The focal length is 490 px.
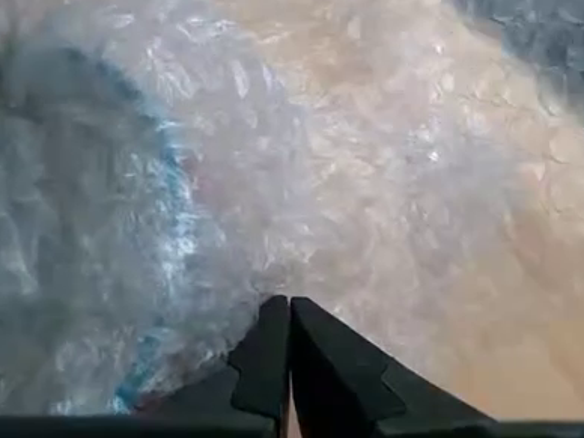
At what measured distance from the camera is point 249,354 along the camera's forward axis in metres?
0.074

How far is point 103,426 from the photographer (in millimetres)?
32

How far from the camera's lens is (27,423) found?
0.032 meters

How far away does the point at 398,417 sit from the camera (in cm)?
5.8

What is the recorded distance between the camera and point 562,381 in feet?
0.558

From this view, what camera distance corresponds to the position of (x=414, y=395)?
6.4 centimetres

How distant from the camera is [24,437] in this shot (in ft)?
0.103
